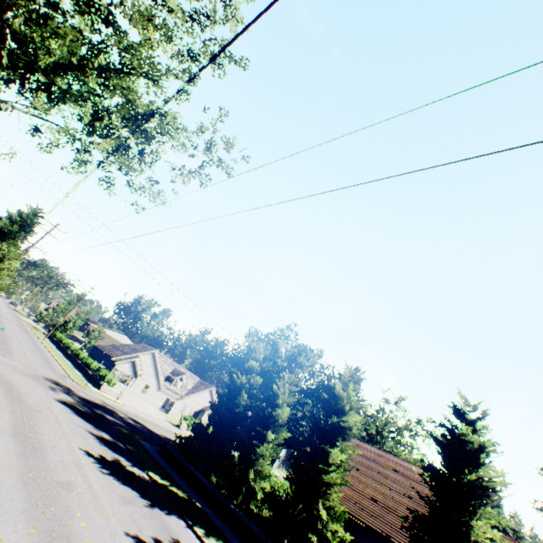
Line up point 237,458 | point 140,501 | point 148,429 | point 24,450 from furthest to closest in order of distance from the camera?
point 148,429, point 237,458, point 140,501, point 24,450

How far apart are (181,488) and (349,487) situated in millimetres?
10286

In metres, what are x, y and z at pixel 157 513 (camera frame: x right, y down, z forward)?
(-4.92, 10.43, 11.70)

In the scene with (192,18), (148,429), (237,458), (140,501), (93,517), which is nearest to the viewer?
(93,517)

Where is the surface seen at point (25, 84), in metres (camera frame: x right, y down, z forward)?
(-14.60, -11.08, 16.08)

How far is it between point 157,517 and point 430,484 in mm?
12102

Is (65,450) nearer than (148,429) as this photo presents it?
Yes

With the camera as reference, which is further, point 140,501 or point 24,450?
point 140,501

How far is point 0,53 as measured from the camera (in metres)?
9.21

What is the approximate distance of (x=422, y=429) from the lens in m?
38.4

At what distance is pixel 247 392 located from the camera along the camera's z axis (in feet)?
71.3

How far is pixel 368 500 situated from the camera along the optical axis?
1612 centimetres

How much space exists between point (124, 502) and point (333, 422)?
10629mm

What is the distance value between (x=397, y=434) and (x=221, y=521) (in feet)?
109

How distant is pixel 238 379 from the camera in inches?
843

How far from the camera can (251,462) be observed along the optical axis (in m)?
17.4

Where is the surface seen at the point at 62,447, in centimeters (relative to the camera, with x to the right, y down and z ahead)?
(-970, 817, 1259)

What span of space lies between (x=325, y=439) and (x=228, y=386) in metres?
9.61

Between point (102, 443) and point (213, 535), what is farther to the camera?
point (102, 443)

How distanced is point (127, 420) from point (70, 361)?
2372 centimetres

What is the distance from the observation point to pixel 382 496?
16.4 m

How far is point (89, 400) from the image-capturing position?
2452 cm

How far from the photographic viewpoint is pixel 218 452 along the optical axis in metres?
18.9
